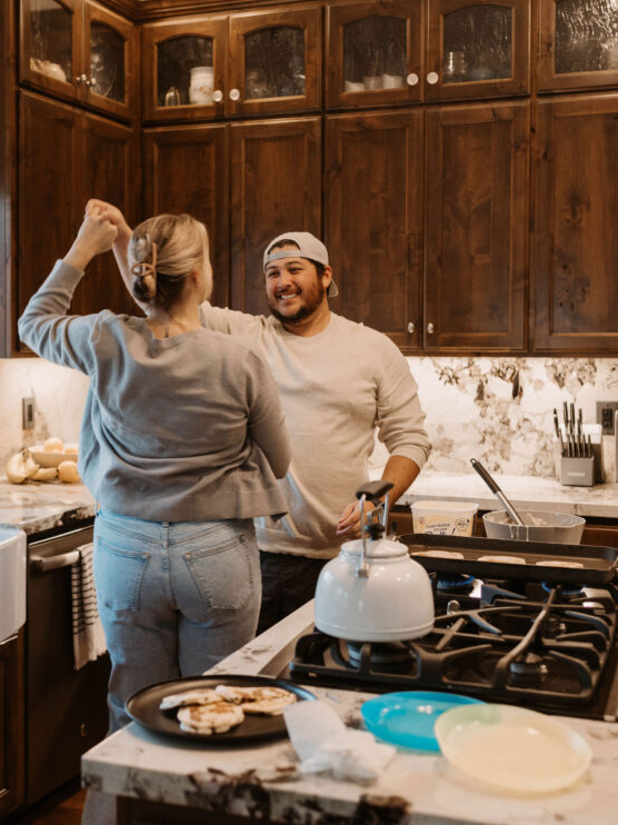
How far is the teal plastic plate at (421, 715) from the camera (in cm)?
113.3
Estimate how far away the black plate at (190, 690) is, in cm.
116.2
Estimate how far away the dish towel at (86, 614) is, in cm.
309.8
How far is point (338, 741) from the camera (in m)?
1.05
